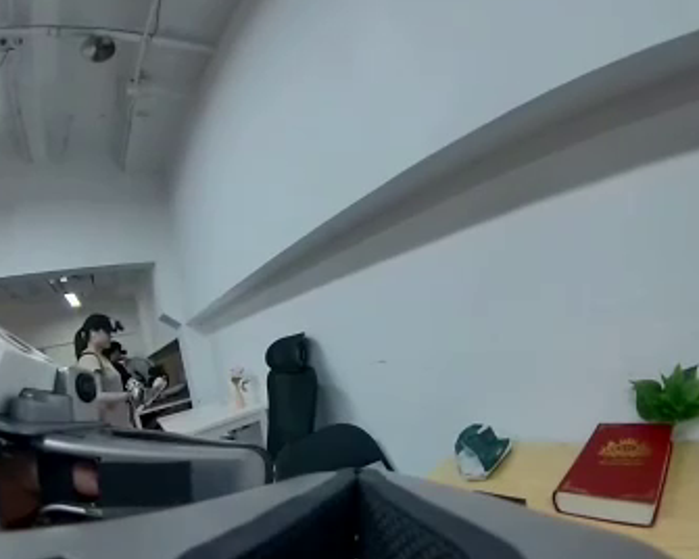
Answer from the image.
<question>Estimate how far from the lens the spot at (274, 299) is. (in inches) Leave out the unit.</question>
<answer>67.9</answer>
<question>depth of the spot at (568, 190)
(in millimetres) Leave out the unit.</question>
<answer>637</answer>
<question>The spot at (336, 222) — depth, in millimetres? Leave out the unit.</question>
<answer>1085</answer>
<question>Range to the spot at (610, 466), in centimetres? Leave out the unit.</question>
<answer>41.6</answer>
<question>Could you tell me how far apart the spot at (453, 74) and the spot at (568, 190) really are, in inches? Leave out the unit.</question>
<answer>15.0</answer>
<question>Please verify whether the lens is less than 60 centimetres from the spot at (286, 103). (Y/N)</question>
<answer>N</answer>
